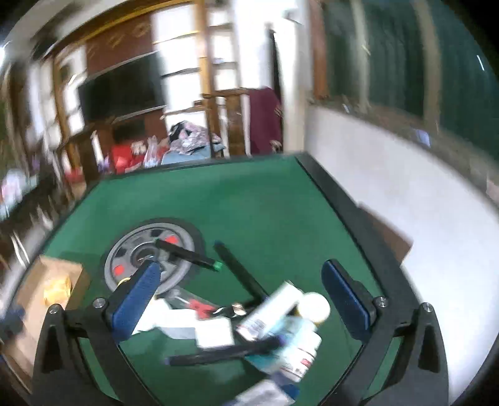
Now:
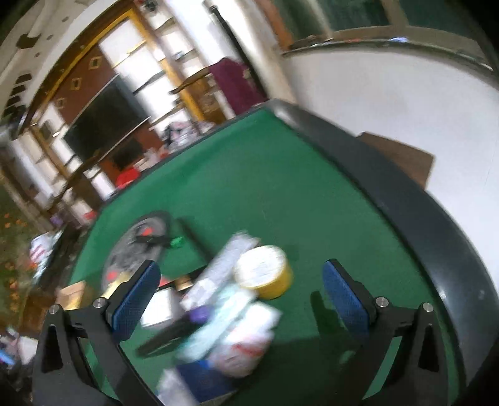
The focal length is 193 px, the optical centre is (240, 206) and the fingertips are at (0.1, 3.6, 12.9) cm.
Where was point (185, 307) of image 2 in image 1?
[245, 336]
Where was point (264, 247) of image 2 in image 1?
[313, 293]
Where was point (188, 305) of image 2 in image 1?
[248, 335]
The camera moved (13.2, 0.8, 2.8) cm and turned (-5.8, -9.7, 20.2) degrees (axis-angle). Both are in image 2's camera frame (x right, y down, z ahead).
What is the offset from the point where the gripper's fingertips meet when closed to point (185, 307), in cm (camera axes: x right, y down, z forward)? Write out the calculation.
Same point in image 1: (245, 336)
Lens distortion: too large to triangulate
Depth: about 15.4 cm
Right of the camera: about -5.0 cm
Down from the camera: about 9.2 cm
From the fingertips = (right, down, depth) - fingertips = (-5.0, 9.2, 15.4) - (0.1, 3.6, 12.9) = (-5.1, 5.6, 2.5) cm
Between the fingers? no
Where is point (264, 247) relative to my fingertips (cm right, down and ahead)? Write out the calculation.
Same point in image 1: (313, 293)
Lens distortion: too large to triangulate
Depth: about 15.7 cm
Right of the camera = (x - centre x) * depth / focal length = (264 - 240) * 15.7 / 193 = 2.0 cm
Down from the camera = (y - centre y) * depth / focal length = (247 - 206) * 15.7 / 193 = 3.3 cm
From the fingertips = (right, down, depth) - fingertips = (2.0, 3.3, 15.7) - (0.1, 3.6, 12.9) = (1.9, -0.3, 2.8) cm
Between the fingers? no
